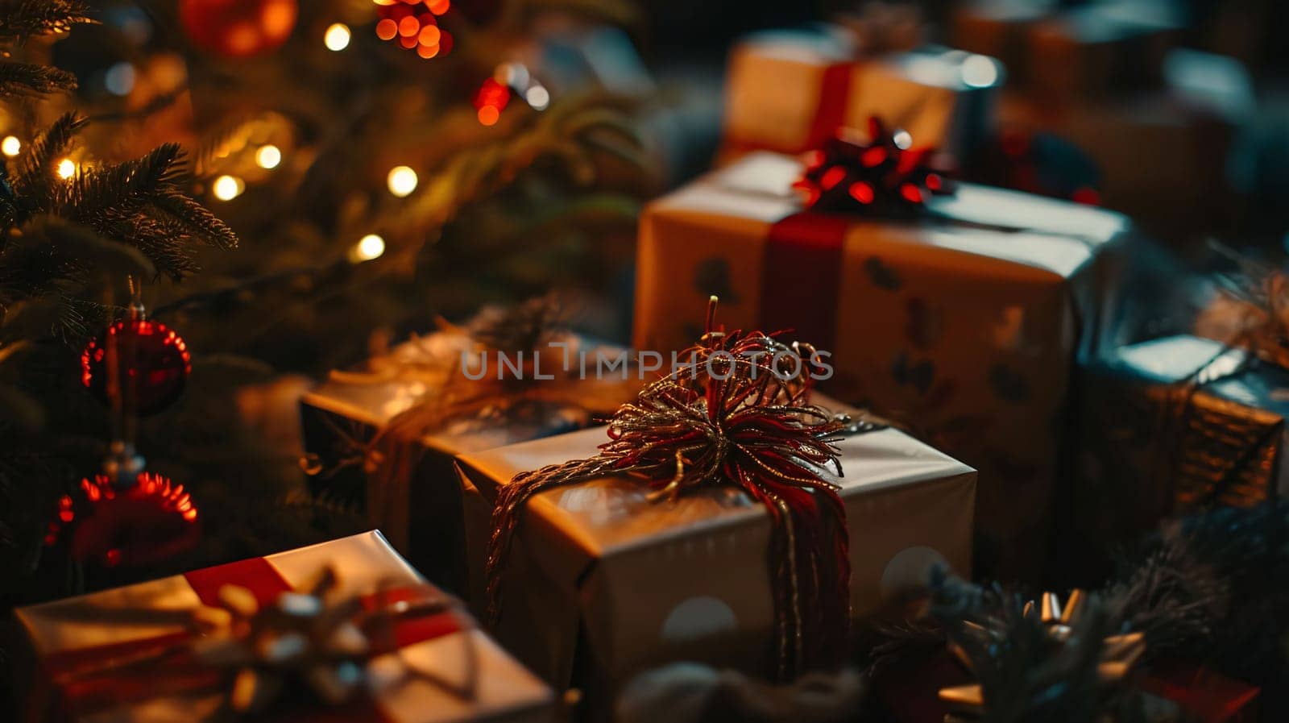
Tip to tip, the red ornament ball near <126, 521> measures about 7 centimetres.
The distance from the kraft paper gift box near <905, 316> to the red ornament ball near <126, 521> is 45 centimetres.
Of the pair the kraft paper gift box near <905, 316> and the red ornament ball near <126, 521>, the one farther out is the kraft paper gift box.
